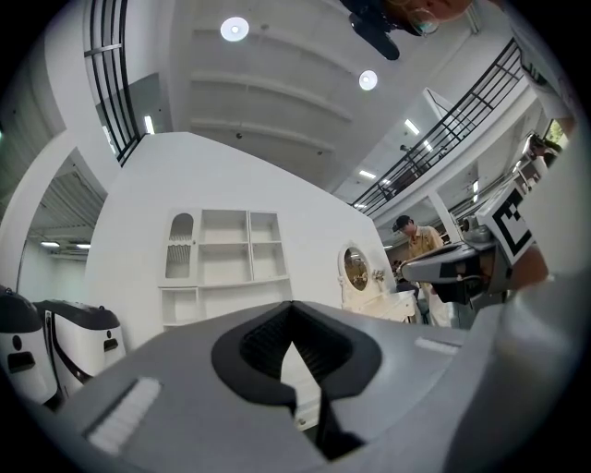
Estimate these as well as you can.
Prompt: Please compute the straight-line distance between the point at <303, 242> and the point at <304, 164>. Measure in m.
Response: ~4.792 metres

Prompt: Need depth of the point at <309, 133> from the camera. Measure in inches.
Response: ~172.5 inches

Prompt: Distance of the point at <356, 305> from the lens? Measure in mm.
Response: ~1337 millimetres

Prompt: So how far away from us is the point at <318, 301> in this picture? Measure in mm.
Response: ~1354 millimetres

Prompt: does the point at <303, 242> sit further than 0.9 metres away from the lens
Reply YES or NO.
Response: YES

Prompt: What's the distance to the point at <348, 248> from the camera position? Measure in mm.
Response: ~1773 millimetres

